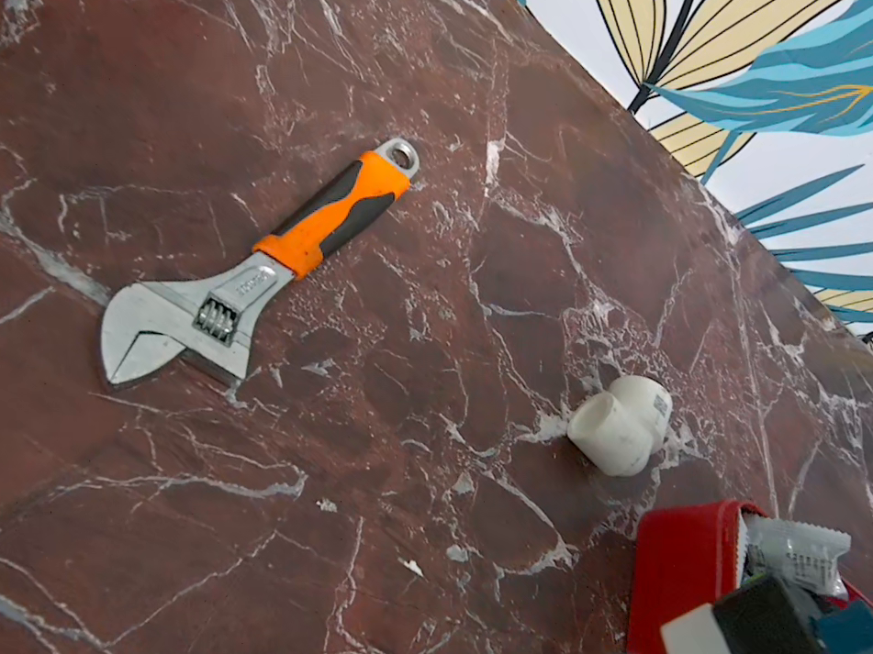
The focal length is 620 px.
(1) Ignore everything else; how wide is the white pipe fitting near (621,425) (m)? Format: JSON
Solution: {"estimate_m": 0.045}
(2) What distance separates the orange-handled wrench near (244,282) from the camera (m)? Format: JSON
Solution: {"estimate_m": 0.262}
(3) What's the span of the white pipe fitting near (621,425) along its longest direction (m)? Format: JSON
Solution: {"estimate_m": 0.063}
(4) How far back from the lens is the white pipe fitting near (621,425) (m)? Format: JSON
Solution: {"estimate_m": 0.342}
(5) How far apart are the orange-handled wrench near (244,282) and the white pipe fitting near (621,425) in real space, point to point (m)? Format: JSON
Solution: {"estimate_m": 0.215}
